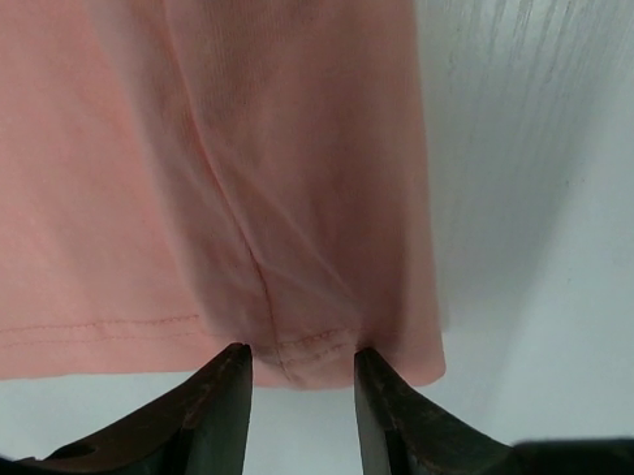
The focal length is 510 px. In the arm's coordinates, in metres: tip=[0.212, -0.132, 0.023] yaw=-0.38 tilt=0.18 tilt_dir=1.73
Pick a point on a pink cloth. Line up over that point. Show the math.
Pink cloth: pixel (160, 171)
Where the gripper would land: (303, 343)
Gap right in the image ≈ -0.033 m
Gap up in the image ≈ 0.055 m
Image right, in the arm's axes = (cos(yaw), sin(yaw)) = (cos(-0.38), sin(-0.38)) = (0.929, -0.371)
Image up, in the arm's axes = (-sin(yaw), cos(yaw)) = (0.371, 0.929)
Move = gap right × image right + gap up × image up = -0.033 × (0.929, -0.371) + 0.055 × (0.371, 0.929) = (-0.010, 0.063) m
Goal = tip + move = (0.212, -0.132) + (-0.010, 0.063) = (0.202, -0.069) m
Distance to move = √((-0.010)² + 0.063²) = 0.064 m
Lined up to begin with (within 0.02 m)? 0.064 ≥ 0.02, so no
